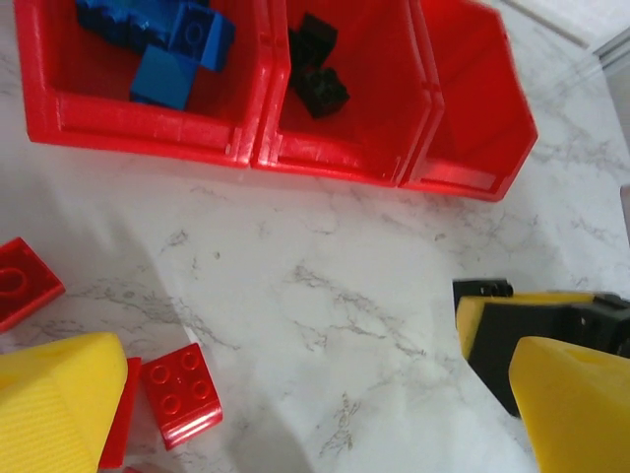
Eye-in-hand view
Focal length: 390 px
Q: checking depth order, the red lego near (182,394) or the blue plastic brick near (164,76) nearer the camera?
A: the red lego
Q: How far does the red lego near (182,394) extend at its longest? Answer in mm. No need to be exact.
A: 45mm
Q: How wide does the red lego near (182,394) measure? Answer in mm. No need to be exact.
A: 31mm
